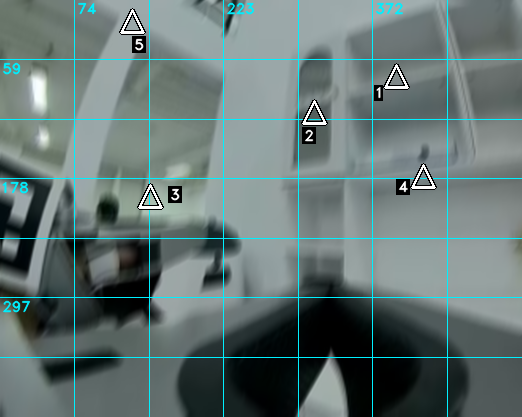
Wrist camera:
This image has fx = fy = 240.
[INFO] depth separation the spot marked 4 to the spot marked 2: 242 millimetres.
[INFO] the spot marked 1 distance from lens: 856 millimetres.
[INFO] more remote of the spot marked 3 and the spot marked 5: The spot marked 3.
